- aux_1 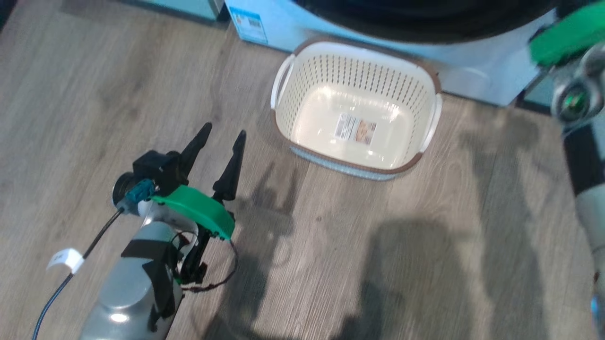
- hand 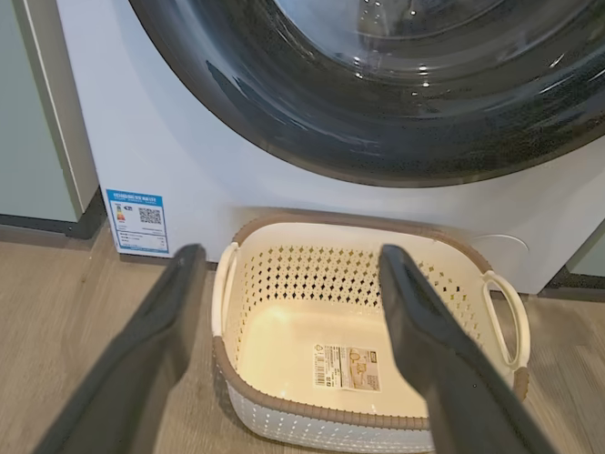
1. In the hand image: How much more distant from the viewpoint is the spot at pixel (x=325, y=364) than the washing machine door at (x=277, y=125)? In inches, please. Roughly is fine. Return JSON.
{"estimate_in": 6}
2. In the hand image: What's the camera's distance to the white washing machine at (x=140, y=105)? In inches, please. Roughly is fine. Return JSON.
{"estimate_in": 17}
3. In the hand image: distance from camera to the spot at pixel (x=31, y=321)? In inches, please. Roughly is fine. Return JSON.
{"estimate_in": 22}
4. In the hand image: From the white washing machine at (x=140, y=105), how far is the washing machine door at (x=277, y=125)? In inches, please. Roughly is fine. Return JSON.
{"estimate_in": 6}
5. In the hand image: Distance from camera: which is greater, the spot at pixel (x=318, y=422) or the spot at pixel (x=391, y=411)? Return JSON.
{"estimate": "spot at pixel (x=391, y=411)"}
